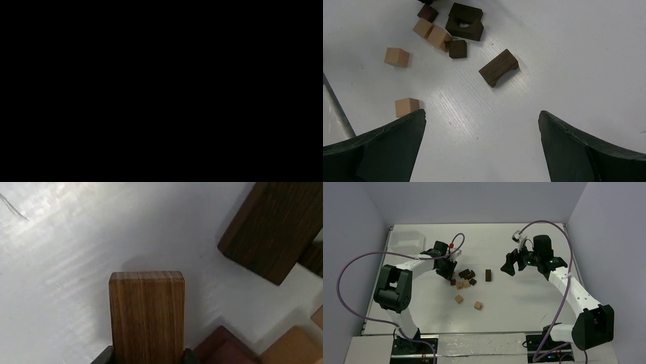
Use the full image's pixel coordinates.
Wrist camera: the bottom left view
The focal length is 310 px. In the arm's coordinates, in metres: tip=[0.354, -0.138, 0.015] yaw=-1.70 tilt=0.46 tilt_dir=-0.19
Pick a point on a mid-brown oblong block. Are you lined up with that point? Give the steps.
Mid-brown oblong block: pixel (146, 336)
Spot straight below the gripper: (150, 352)
Gap right in the picture ~ -0.001 m
Gap up in the picture ~ 0.016 m
Picture right, in the arm's axes = (cos(yaw), sin(yaw)) = (cos(-1.70), sin(-1.70)) = (-0.129, -0.992)
Picture up, in the arm's axes = (-sin(yaw), cos(yaw)) = (0.992, -0.129)
Move = gap right * picture right + gap up * picture up = -0.001 * (-0.129, -0.992) + 0.016 * (0.992, -0.129) = (0.016, -0.001) m
Goal = tip + move = (0.354, -0.138) + (0.016, -0.001) = (0.370, -0.139) m
Distance to move = sqrt(0.016**2 + (-0.001)**2) = 0.016 m
Lined up (within 0.02 m)? 0.016 < 0.02, so yes
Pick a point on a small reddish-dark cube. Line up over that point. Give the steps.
Small reddish-dark cube: pixel (231, 360)
Spot straight below the gripper: (150, 352)
Gap right in the picture ~ 0.040 m
Gap up in the picture ~ -0.003 m
Picture right, in the arm's axes = (cos(yaw), sin(yaw)) = (cos(-1.70), sin(-1.70)) = (-0.129, -0.992)
Picture up, in the arm's axes = (-sin(yaw), cos(yaw)) = (0.992, -0.129)
Move = gap right * picture right + gap up * picture up = 0.040 * (-0.129, -0.992) + (-0.003) * (0.992, -0.129) = (-0.008, -0.039) m
Goal = tip + move = (0.354, -0.138) + (-0.008, -0.039) = (0.346, -0.177) m
Distance to move = sqrt((-0.008)**2 + (-0.039)**2) = 0.040 m
Already lined up (within 0.02 m)? 0.040 >= 0.02, so no
